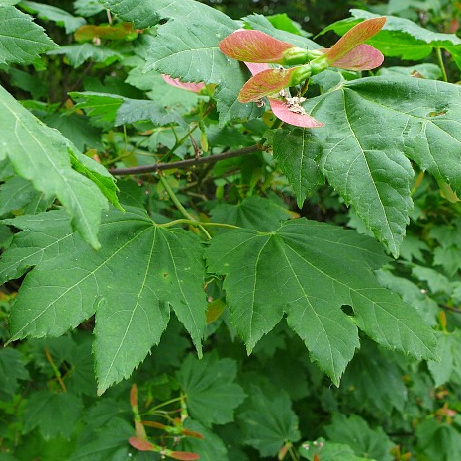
**Question:** What's the biggest dimension of the red winged seed at (253, 46)? Use a full sentence.
**Answer:** Along its longest axis, the red winged seed at (253, 46) measures 2.3 centimetres.

**Question:** Of the two, the brown branch at (185, 163) and the red winged seed at (253, 46), which is closest to the camera? Use a full sentence.
**Answer:** Of the two, the brown branch at (185, 163) and the red winged seed at (253, 46), the one nearest the camera is the red winged seed.

**Question:** If you measured the cluster of red samaras at (299, 71) with a tape, what would you get along its longest side? Use a full sentence.
**Answer:** Measured end to end, the cluster of red samaras at (299, 71) is approximately 6.6 centimetres.

**Question:** Teleop here, how wide is the red winged seed at (253, 46) so I can set the jaws? Use a full sentence.
**Answer:** The red winged seed at (253, 46) has a width of 0.9 centimetres.

